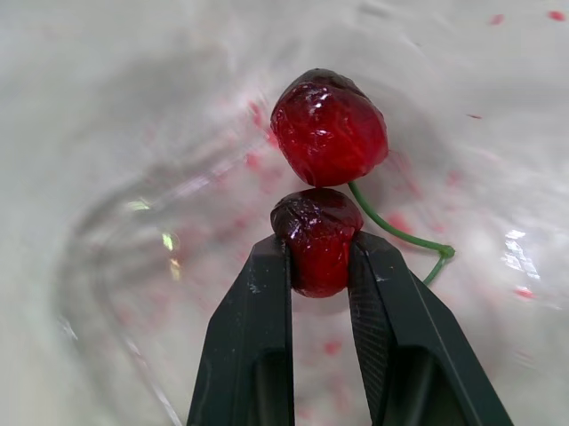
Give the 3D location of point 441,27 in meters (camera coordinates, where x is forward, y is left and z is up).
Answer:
(0.099, -0.045, 0.054)

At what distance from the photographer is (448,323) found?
0.064 metres

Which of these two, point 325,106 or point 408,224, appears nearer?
point 325,106

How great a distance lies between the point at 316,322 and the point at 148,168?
6.8cm

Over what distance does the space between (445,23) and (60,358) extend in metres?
0.151

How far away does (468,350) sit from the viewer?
61mm

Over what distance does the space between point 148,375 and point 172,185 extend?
2.36 inches

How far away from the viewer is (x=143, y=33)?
10.6cm

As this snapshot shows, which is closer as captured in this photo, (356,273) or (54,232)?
(356,273)

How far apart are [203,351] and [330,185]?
2.13 inches

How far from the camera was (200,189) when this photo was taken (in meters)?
0.110

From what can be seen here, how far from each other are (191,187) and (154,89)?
3.2 cm

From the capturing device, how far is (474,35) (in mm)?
99

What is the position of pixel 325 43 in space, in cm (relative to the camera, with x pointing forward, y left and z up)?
(10.4, -1.2, 5.1)

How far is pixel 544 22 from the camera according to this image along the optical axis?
0.325 ft

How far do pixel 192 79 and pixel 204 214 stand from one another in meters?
0.041

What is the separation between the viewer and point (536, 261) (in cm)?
10.0

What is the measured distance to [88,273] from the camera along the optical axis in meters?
0.108

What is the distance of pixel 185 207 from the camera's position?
0.362 ft

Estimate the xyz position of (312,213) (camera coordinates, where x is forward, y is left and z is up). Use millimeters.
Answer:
(89, -7, 0)

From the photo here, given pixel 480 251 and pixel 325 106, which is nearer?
pixel 325 106
